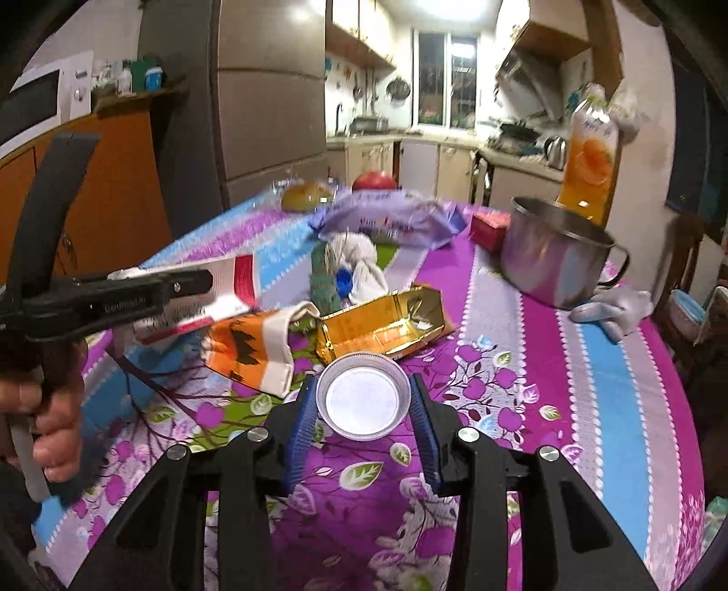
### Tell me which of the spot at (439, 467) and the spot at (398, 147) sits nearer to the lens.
The spot at (439, 467).

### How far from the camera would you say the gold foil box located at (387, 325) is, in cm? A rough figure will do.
Approx. 21 centimetres.

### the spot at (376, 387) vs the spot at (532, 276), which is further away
The spot at (532, 276).

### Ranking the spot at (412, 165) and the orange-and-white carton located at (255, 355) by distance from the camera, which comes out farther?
The spot at (412, 165).

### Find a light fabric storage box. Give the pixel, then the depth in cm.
I can't find the light fabric storage box in this picture.

